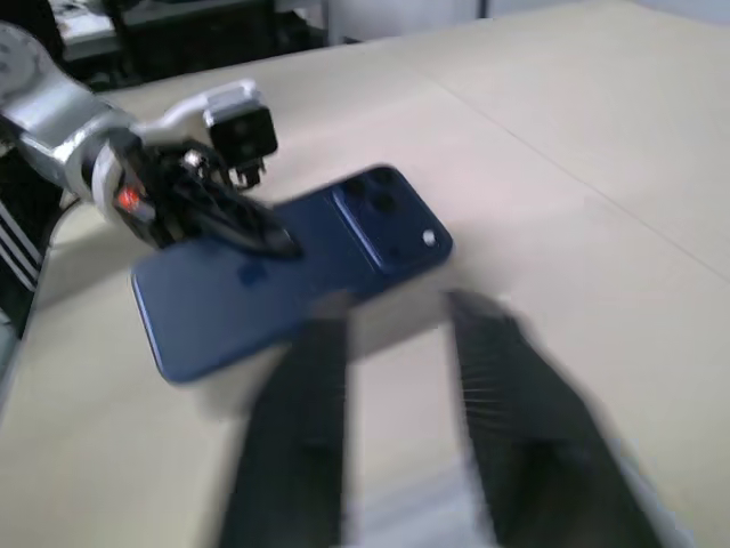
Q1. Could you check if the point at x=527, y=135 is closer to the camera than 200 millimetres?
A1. no

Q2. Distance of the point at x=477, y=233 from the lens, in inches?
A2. 11.6 inches

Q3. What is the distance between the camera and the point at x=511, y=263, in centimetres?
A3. 27.1 centimetres

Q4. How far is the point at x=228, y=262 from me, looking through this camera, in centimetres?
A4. 22.6 centimetres

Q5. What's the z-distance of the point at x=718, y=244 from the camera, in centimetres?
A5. 25.9 centimetres

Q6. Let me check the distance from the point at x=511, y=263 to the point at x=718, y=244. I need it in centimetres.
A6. 11.8 centimetres

